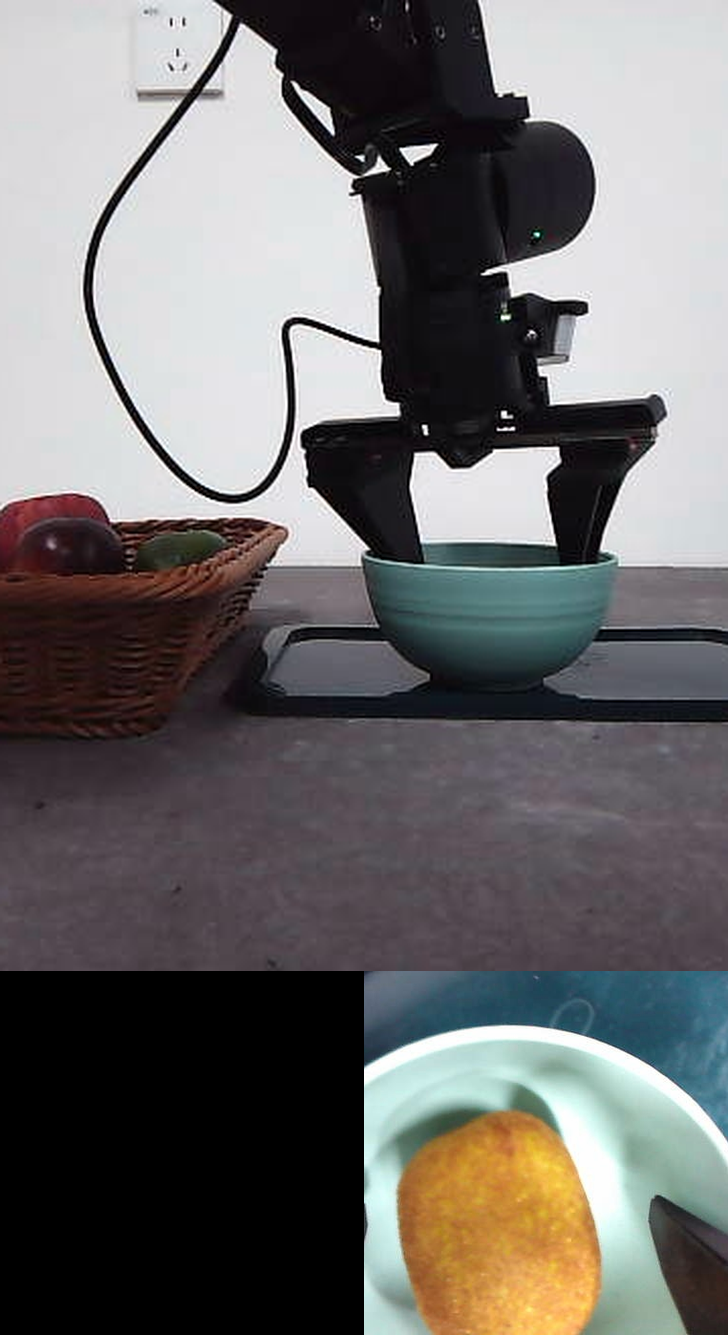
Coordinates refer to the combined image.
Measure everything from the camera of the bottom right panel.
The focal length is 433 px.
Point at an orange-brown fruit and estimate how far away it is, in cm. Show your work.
Location: (498, 1231)
Edge pixels: (400, 1222), (593, 1222)
Span in the image = 593 − 400 = 193 px
True span ≈ 5.3 cm
Distance = focal length × true span ÷ span in the image = 433 × 5.3 ÷ 193 = 11.9 cm
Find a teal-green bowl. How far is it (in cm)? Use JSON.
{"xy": [655, 1135], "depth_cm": 12.4}
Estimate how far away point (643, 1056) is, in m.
0.16
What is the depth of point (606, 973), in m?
0.16
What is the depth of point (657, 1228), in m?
0.12
